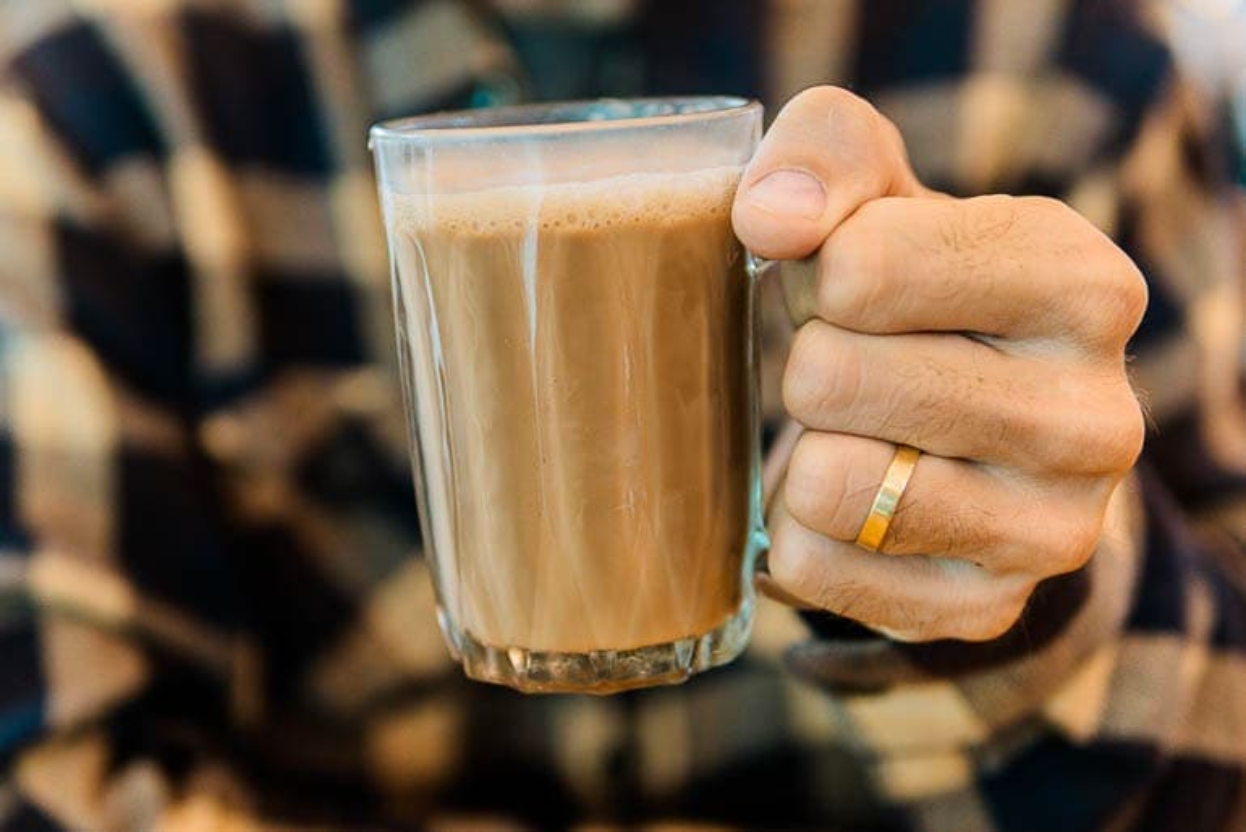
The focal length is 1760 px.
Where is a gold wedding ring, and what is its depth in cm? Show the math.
Pixel: (887, 497)
Edges: (866, 549), (910, 447)
Span in pixels = √((910 - 866)² + (549 - 447)²) = 111 px
Physical span ≈ 2.0 cm
Distance from the camera = focal length · physical span / span in pixels = 1760 · 2.0 / 111 = 31.7 cm
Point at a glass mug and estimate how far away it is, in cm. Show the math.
Pixel: (580, 384)
Edges: (555, 107), (604, 690)
Span in pixels = √((604 - 555)² + (690 - 107)²) = 585 px
Physical span ≈ 11.0 cm
Distance from the camera = focal length · physical span / span in pixels = 1760 · 11.0 / 585 = 33.1 cm
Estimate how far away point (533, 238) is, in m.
0.32
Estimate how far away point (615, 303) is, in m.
0.32
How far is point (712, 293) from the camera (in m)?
0.33
